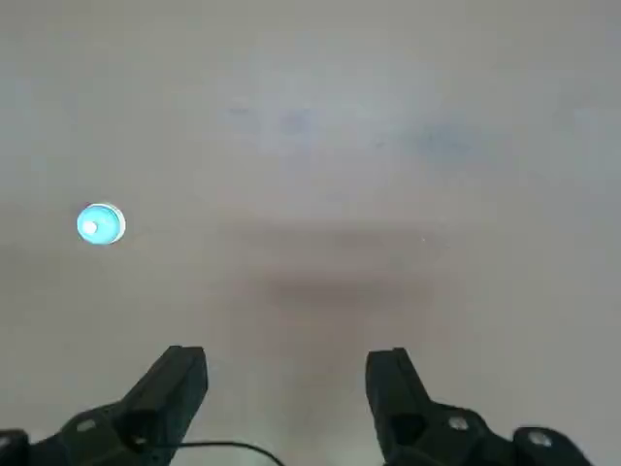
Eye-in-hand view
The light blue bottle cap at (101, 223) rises 3.8 cm from the table.
